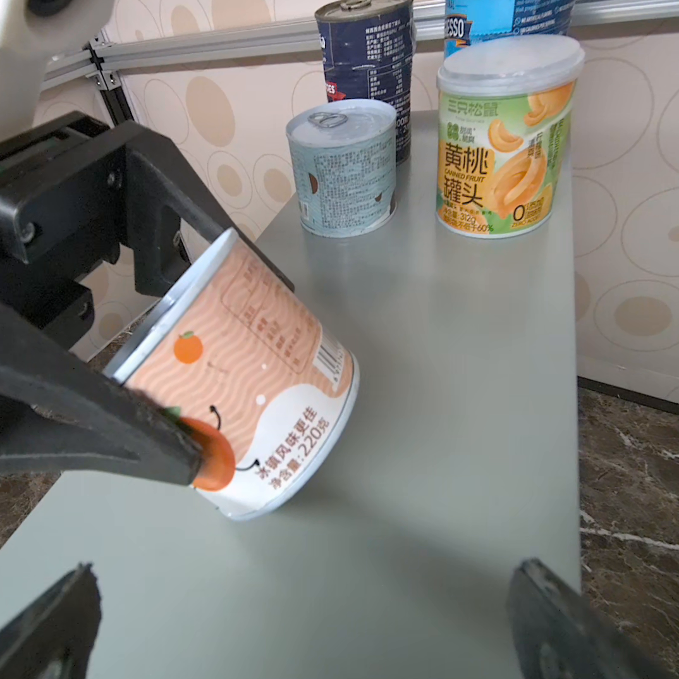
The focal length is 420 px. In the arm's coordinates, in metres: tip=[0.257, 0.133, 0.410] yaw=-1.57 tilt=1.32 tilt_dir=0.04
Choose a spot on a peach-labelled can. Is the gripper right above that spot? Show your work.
Peach-labelled can: pixel (232, 355)
Going straight down, the gripper lands at: (330, 658)
Error right in the picture ~ -0.016 m
Error up in the picture ~ 0.050 m
Picture right, in the arm's axes = (cos(yaw), sin(yaw)) = (cos(-1.57), sin(-1.57)) = (0.001, -1.000)
Picture up, in the arm's axes = (-sin(yaw), cos(yaw)) = (1.000, 0.001)
Move = error right * picture right + error up * picture up = -0.016 * (0.001, -1.000) + 0.050 * (1.000, 0.001) = (0.050, 0.016) m
Target = tip + move = (0.257, 0.133) + (0.050, 0.016) = (0.307, 0.149) m
Distance to move = sqrt(0.050**2 + 0.016**2) = 0.052 m
Lined up (within 0.02 m)? 0.052 >= 0.02, so no
